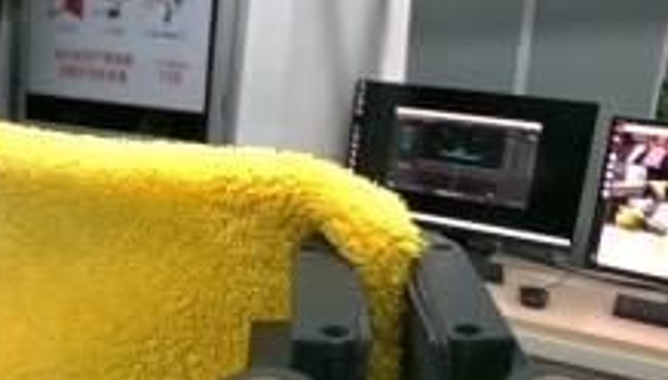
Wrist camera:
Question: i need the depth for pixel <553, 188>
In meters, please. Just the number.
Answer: 1.652

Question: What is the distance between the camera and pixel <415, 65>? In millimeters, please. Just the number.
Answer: 2018

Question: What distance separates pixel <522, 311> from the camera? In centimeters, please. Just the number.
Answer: 136.1

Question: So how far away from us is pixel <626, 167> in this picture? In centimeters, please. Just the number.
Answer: 154.6

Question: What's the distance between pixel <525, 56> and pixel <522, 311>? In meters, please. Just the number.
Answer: 0.807

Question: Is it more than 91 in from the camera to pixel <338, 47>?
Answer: No

